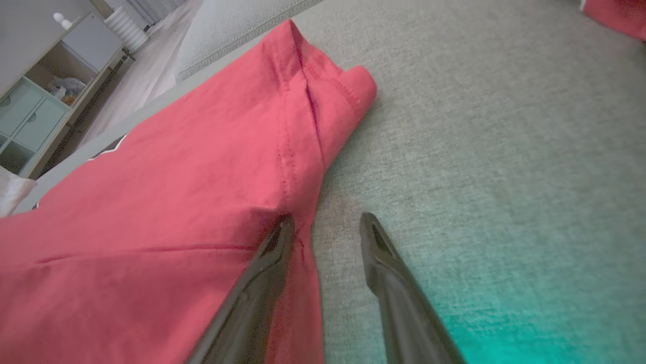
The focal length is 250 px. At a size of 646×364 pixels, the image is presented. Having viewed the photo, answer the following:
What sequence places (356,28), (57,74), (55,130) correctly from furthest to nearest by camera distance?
(57,74)
(55,130)
(356,28)

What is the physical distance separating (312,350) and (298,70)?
5.98 inches

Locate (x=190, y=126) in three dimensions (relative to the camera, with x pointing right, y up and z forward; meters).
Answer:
(-0.085, 0.049, 0.158)

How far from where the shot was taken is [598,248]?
0.066 metres

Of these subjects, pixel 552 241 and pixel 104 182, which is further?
pixel 104 182

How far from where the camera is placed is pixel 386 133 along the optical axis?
0.368 feet

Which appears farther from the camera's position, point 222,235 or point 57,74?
point 57,74

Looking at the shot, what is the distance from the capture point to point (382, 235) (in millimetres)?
86

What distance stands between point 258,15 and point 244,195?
420 mm

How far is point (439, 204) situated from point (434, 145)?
0.087 feet

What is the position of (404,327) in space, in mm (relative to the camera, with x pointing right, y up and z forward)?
(21, -33, 64)

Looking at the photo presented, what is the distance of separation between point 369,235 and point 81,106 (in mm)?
2769

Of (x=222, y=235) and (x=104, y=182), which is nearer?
(x=222, y=235)

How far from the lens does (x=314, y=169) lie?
0.105 metres

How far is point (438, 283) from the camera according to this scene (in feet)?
0.258

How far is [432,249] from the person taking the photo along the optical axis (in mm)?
83

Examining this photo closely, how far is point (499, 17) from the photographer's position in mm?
120

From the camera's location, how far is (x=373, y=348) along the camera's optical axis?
0.078m

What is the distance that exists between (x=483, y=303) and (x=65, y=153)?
2.715m

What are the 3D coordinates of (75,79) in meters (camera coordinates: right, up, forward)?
(-2.099, 1.038, 1.989)

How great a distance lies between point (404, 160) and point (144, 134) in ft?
0.586

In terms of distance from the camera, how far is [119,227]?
0.112 m

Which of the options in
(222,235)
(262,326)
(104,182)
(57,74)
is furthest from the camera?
(57,74)
